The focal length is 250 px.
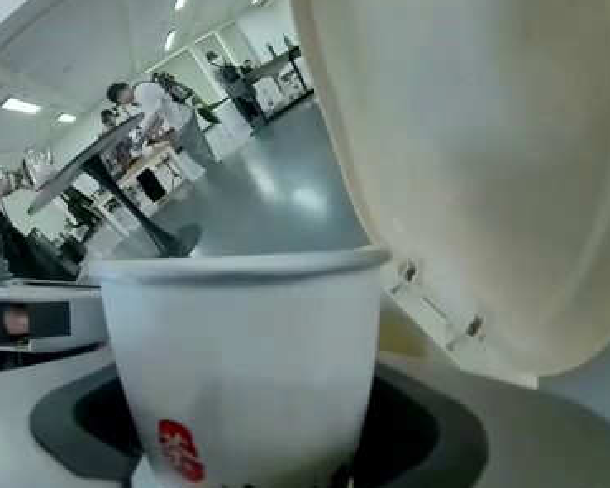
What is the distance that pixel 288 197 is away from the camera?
1.222m

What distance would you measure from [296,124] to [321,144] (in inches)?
26.72

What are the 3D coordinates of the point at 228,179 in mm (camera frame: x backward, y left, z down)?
(-1813, 572, -496)

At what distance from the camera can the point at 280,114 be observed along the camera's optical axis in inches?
99.08

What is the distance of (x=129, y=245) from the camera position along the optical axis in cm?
185.5

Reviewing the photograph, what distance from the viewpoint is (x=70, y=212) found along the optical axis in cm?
455.0

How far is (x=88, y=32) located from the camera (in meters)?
2.003

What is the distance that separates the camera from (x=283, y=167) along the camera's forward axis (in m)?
1.503

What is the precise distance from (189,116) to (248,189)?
135.7 centimetres

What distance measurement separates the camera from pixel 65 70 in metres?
2.362

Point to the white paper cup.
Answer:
(238, 371)

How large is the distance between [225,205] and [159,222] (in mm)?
806

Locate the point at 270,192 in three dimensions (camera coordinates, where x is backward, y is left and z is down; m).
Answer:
(-1.353, 0.186, -0.283)

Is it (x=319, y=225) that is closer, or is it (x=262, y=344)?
(x=262, y=344)

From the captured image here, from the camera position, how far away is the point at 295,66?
104.81 inches

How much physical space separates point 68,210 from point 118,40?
4.308 meters
